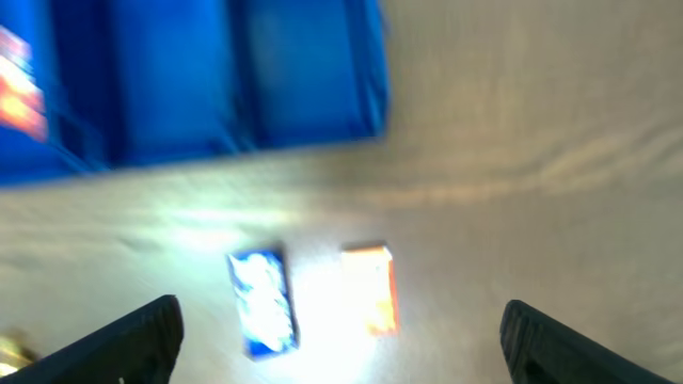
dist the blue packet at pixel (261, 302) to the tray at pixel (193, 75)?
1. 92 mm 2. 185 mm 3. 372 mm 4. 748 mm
2
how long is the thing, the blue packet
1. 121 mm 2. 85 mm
2
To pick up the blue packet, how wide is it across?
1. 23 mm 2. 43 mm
2
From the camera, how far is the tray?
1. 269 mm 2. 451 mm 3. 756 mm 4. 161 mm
1
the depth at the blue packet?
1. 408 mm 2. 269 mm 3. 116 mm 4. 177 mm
2
